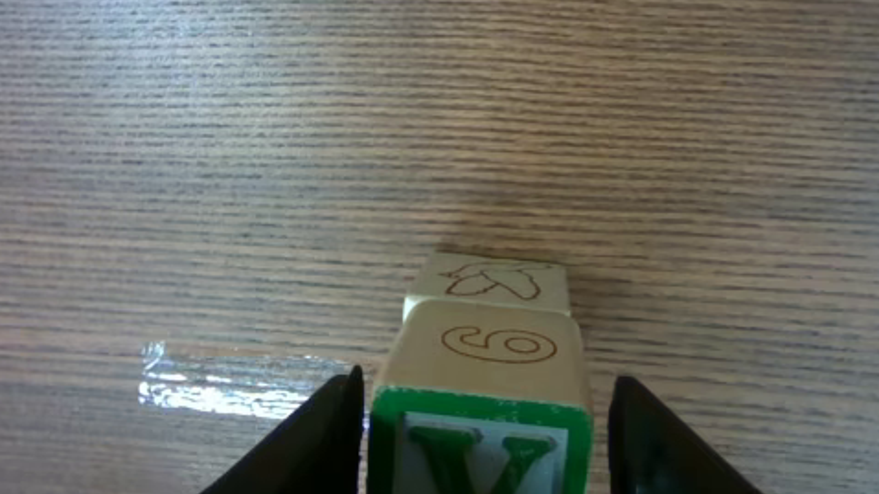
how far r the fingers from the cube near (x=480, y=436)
1.5 centimeters.

